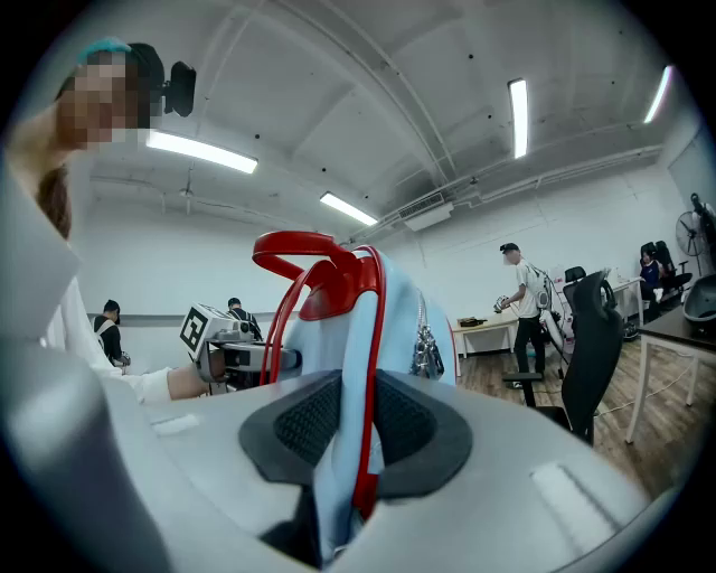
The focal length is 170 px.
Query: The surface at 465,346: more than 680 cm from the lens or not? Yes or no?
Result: no
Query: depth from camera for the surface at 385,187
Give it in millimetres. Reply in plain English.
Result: Measured from the camera, the surface at 385,187 is 3058 mm away.
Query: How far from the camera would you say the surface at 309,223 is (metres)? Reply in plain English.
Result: From where the picture was taken, the surface at 309,223 is about 3.411 m away.
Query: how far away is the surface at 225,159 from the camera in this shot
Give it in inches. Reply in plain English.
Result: Seen from the camera, the surface at 225,159 lies at a depth of 50.4 in.
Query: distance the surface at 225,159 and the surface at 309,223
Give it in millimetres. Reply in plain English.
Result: The distance of the surface at 225,159 from the surface at 309,223 is about 2168 mm.
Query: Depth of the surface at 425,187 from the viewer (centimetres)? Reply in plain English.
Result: The surface at 425,187 appears at a camera distance of 314.9 cm.
